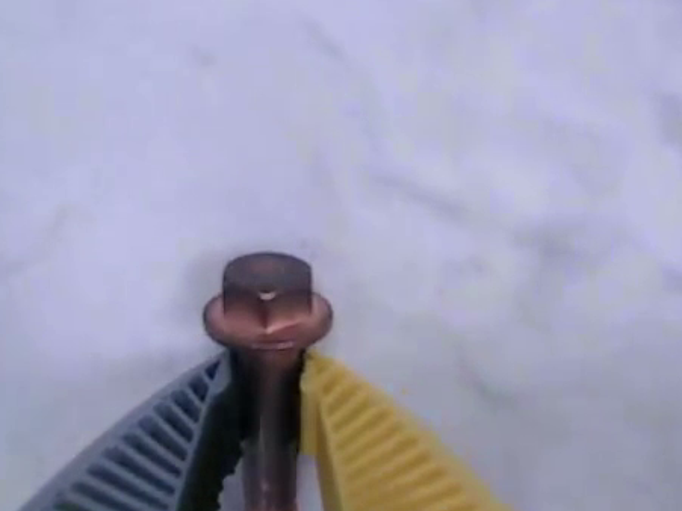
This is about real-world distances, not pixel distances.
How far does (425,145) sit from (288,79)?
0.026 metres

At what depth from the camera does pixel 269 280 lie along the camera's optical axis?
111 mm

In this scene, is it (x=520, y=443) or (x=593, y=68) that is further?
(x=520, y=443)

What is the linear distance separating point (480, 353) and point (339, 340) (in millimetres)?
26

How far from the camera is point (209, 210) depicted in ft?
0.405

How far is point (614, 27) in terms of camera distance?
0.111 metres

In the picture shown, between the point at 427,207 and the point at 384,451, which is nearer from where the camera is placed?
the point at 384,451

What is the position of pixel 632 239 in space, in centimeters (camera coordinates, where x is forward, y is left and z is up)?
(12.2, -5.0, 0.3)

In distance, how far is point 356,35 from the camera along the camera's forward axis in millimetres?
113

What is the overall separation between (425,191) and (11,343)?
3.42 inches

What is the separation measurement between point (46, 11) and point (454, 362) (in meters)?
0.096

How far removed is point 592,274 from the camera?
0.408 ft

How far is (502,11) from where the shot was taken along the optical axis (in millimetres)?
111

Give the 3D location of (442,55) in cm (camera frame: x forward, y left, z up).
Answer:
(11.3, -1.6, 3.3)

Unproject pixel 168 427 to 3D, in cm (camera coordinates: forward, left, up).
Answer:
(10.1, 2.6, -2.6)

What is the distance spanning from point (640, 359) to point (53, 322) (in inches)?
4.40

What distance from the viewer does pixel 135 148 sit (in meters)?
0.120

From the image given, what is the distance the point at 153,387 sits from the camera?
5.32 inches

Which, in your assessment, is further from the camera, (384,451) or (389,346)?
(389,346)

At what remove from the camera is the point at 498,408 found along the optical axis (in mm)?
134

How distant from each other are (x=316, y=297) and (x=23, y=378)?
67 mm
